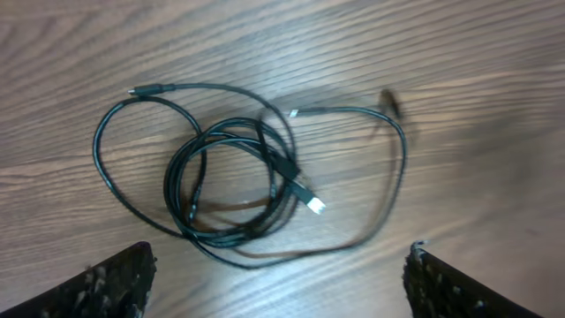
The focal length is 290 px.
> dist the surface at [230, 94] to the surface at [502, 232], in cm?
36.1 cm
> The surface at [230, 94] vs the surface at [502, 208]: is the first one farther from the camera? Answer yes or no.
no
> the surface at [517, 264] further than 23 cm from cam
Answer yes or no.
yes
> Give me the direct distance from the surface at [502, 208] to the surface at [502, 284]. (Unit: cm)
10.2 cm
